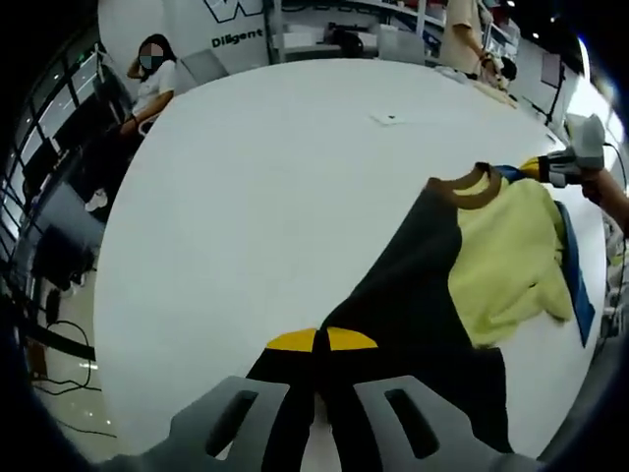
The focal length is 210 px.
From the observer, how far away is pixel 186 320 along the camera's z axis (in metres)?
0.13

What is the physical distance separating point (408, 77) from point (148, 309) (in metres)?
0.82

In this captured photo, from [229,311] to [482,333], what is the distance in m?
0.18

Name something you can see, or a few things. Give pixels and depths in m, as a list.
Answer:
- garment (472,255): 0.133 m

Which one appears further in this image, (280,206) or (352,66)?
(352,66)

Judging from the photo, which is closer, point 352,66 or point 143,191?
point 143,191

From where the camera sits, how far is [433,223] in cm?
15.2

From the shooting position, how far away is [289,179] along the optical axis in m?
0.21

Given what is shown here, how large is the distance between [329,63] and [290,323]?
2.599 feet

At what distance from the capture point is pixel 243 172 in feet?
0.71

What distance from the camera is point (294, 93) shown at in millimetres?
352

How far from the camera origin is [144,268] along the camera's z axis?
0.15 m

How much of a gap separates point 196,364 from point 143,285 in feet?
0.32

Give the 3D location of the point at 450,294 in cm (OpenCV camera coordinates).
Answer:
(9.3, 4.1, 12.3)

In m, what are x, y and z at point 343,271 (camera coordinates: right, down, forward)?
(0.018, 0.027, 0.154)

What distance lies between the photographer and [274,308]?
14.0 cm

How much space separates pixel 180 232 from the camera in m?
0.18

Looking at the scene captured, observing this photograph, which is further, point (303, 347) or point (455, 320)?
point (455, 320)
